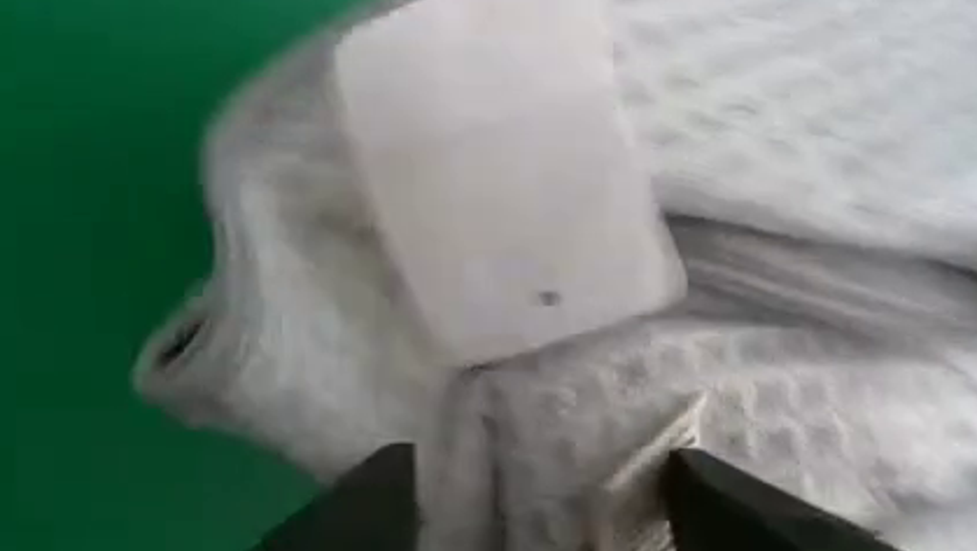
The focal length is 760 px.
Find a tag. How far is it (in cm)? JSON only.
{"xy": [488, 129], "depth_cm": 11.6}
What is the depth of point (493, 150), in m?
0.117
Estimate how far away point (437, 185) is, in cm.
11.8
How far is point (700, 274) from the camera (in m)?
0.129
